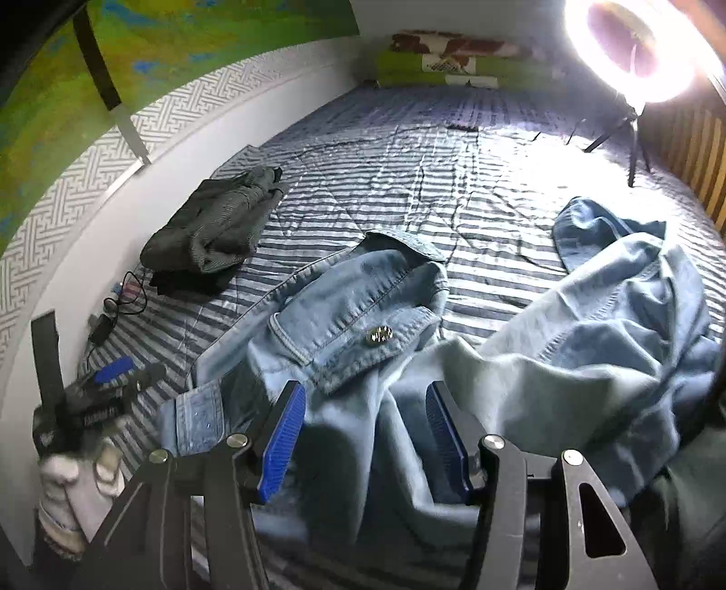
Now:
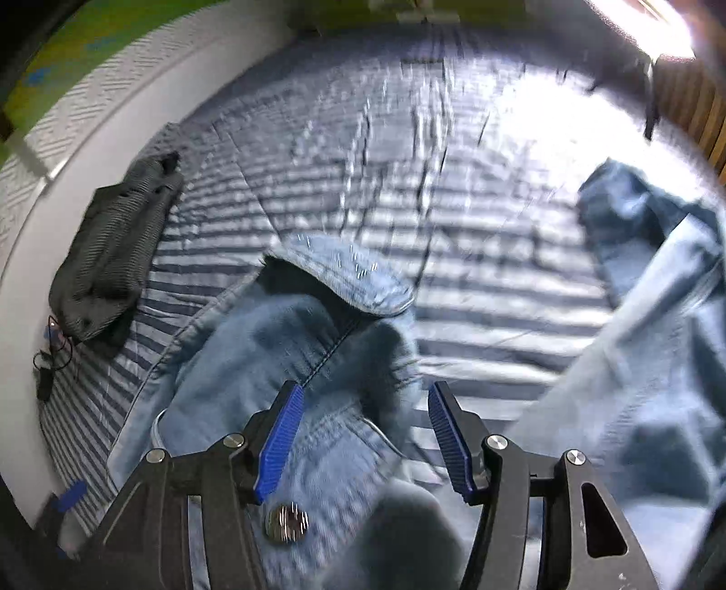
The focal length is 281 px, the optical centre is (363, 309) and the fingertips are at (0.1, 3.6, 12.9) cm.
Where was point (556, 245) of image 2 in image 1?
[533, 248]
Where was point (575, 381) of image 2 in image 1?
[537, 306]
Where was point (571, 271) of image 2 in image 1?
[542, 261]
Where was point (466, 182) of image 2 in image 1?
[482, 211]
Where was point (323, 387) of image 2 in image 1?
[396, 294]
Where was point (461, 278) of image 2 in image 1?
[474, 260]
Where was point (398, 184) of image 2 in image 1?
[440, 211]
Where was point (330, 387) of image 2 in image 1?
[399, 294]
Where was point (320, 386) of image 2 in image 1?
[394, 293]
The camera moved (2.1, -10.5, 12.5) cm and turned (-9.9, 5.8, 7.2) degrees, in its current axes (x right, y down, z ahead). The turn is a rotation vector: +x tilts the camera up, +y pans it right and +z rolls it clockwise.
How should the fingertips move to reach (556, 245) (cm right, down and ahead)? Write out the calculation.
In image 1: (533, 248)
Lens distortion: too large to triangulate
Estimated depth ≈ 17.3 cm
Right of the camera ≈ 14.8 cm
Down from the camera ≈ -4.9 cm
From the fingertips = (right, down, depth) - fingertips = (14.8, -4.9, 17.3) - (0.1, 3.6, 12.9) = (14.7, -8.5, 4.4) cm
Between the fingers? no
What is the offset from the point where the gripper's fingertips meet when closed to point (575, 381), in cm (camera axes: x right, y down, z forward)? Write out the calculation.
In image 1: (537, 306)
Lens distortion: too large to triangulate
Estimated depth ≈ 13.0 cm
Right of the camera ≈ 12.9 cm
Down from the camera ≈ 4.3 cm
From the fingertips = (right, down, depth) - fingertips = (12.9, 4.3, 13.0) - (0.1, 3.6, 12.9) = (12.8, 0.7, 0.1) cm
Between the fingers? no
